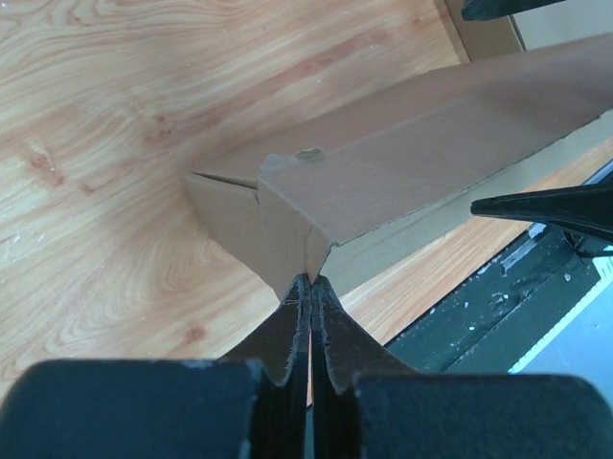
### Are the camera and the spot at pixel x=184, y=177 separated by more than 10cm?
yes

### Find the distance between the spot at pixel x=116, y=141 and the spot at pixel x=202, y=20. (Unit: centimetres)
12.4

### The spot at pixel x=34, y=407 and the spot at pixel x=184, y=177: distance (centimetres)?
31.4

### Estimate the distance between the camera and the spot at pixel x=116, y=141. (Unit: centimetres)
32.3

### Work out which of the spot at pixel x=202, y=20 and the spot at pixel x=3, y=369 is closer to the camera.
spot at pixel x=3, y=369

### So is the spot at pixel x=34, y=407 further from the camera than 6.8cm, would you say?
no

